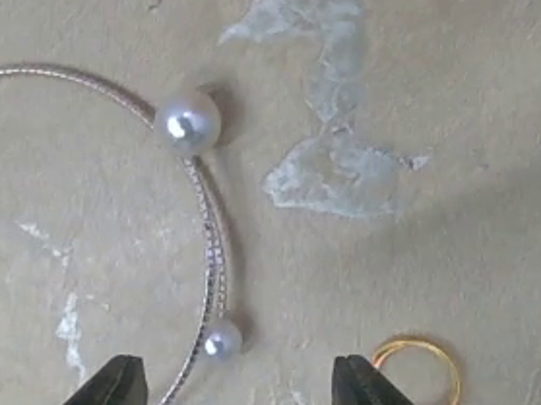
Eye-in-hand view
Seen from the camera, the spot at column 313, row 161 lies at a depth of 20.0 cm.
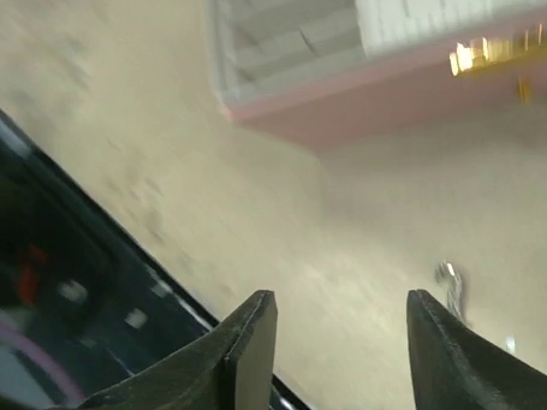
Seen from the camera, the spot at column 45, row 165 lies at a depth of 40.8 cm.
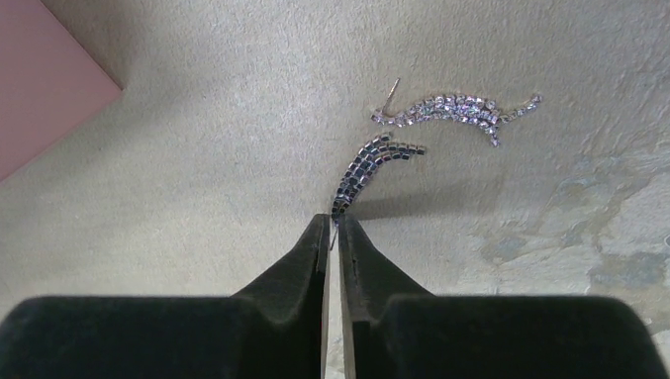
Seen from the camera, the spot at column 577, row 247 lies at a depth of 14.9 cm.
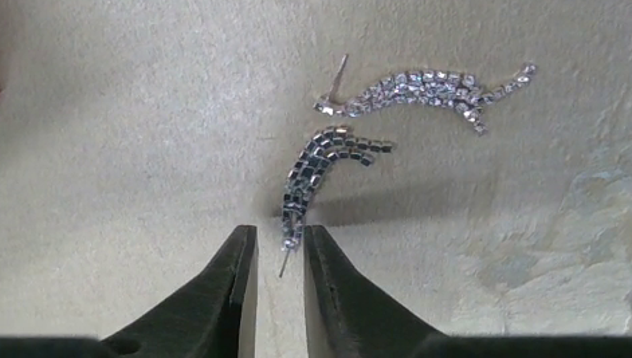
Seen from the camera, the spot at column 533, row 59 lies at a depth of 12.7 cm.
